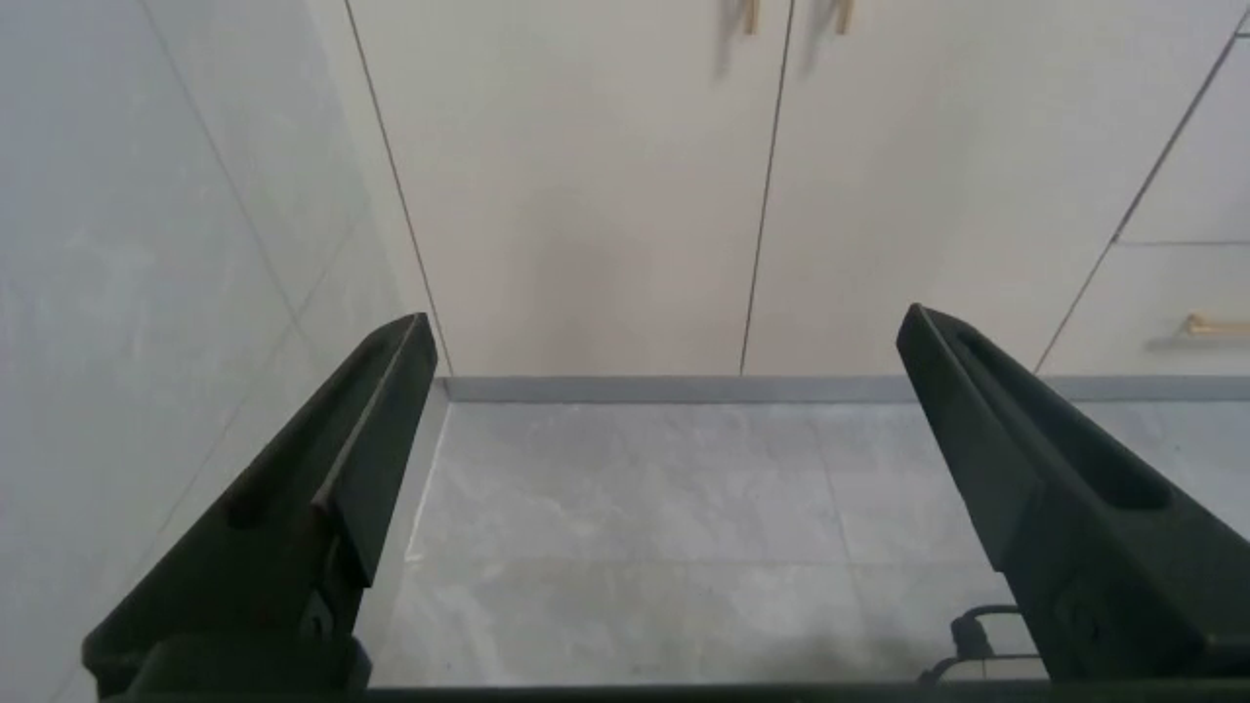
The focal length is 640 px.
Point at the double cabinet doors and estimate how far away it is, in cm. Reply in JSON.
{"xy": [760, 176], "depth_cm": 62.8}
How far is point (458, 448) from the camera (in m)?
0.850
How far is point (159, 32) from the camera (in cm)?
35.1
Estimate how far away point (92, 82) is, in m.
0.308
